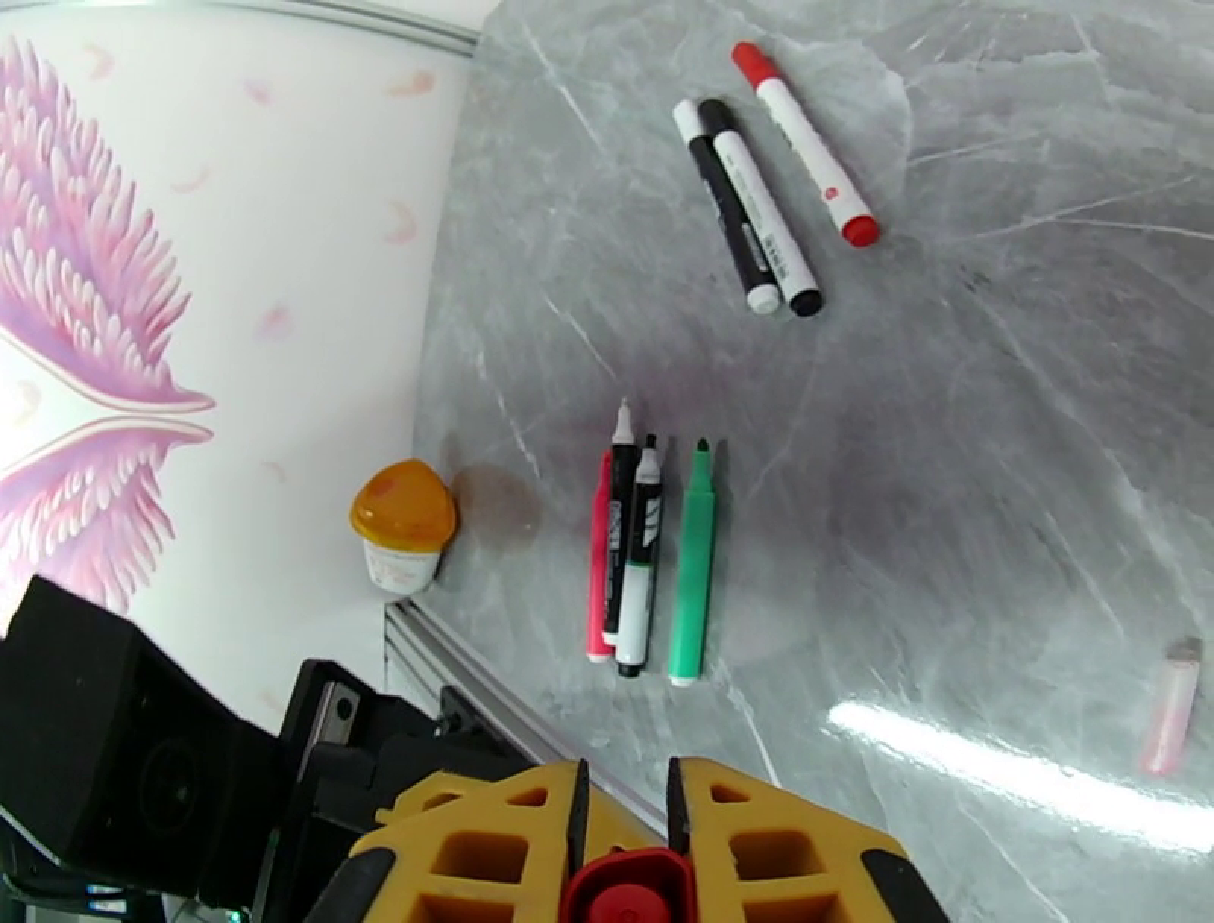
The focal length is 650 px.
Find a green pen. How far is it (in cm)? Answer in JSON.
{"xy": [692, 585], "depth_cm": 30.9}
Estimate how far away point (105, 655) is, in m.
0.062
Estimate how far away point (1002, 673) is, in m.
0.191
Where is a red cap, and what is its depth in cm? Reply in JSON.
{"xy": [751, 63], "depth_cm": 27.6}
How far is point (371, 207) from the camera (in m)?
0.667
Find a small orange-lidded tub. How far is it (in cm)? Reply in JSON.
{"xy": [402, 513], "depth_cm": 53.3}
